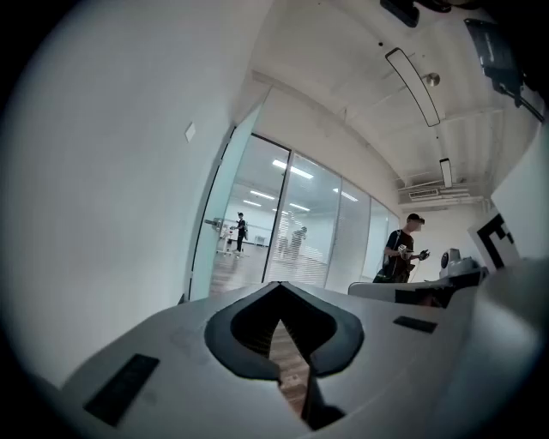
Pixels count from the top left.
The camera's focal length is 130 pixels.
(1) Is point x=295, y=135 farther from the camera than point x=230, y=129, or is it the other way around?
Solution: point x=295, y=135
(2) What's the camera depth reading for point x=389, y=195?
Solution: 2.9 m
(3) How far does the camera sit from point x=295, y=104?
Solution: 1.9 m
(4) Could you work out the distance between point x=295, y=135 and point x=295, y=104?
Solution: 0.7 m
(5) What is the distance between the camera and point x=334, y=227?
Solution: 2.1 m
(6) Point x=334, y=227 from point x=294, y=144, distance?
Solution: 1.5 m
